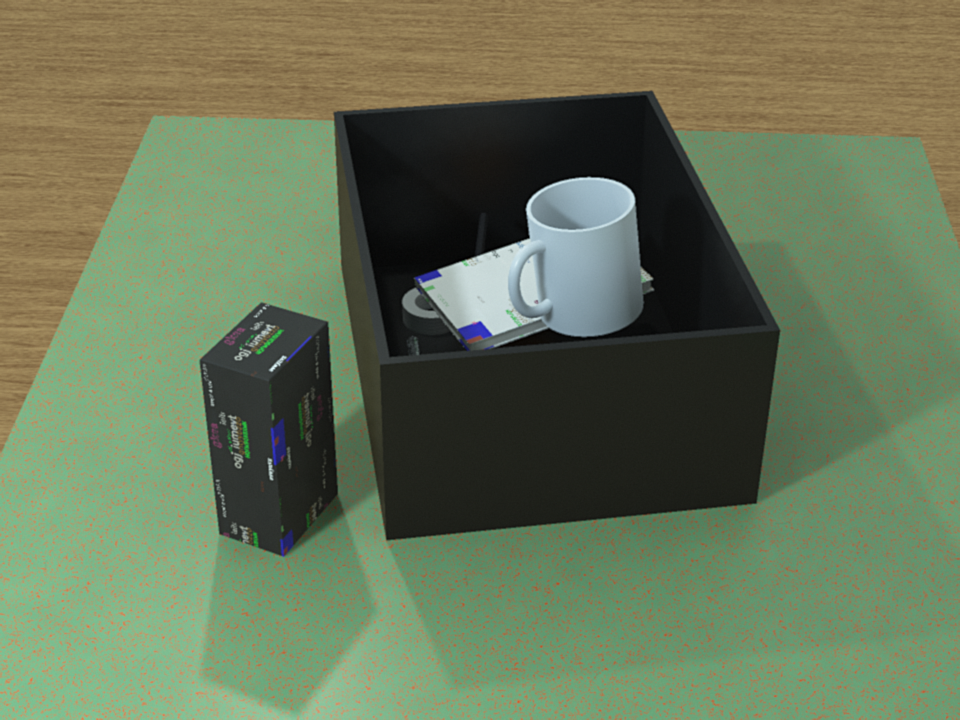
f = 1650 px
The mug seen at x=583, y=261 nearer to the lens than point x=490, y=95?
yes

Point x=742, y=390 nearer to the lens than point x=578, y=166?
yes

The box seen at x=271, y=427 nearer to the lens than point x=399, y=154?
yes

